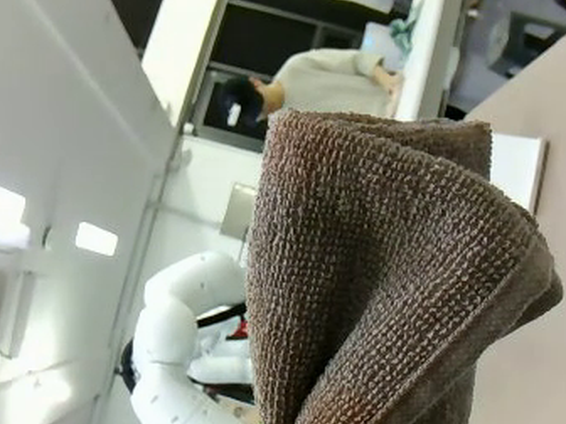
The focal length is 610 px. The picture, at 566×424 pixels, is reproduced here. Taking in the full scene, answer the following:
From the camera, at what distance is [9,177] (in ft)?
10.08

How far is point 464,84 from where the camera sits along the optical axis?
3.95 metres

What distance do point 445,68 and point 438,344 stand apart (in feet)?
6.66

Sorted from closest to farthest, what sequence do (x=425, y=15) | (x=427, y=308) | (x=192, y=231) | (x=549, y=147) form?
(x=427, y=308) < (x=549, y=147) < (x=425, y=15) < (x=192, y=231)

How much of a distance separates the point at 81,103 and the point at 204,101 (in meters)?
2.56

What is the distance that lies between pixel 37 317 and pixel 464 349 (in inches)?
163.63

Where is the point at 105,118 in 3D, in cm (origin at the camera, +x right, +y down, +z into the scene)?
(-126.0, -68.1, 425.5)

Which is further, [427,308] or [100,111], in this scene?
[100,111]

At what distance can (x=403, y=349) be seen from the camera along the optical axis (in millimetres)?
111

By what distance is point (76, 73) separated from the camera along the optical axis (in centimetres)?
356.3

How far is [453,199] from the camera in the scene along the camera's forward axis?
0.387ft

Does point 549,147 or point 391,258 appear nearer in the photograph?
point 391,258

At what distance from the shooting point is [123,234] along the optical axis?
17.705 feet

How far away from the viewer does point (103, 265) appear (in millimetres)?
4989

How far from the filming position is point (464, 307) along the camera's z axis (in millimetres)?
110

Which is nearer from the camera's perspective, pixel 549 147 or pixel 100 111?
pixel 549 147

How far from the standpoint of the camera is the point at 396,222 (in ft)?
0.40

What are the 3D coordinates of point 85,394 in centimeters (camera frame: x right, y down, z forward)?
(-180.3, 163.0, 522.6)

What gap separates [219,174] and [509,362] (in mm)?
5640

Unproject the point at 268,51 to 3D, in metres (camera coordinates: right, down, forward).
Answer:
(-0.148, -1.686, 6.321)

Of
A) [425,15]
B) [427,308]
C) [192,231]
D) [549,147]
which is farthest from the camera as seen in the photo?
[192,231]

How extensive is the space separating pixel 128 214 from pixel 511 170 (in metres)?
4.90

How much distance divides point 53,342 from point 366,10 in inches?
176.69
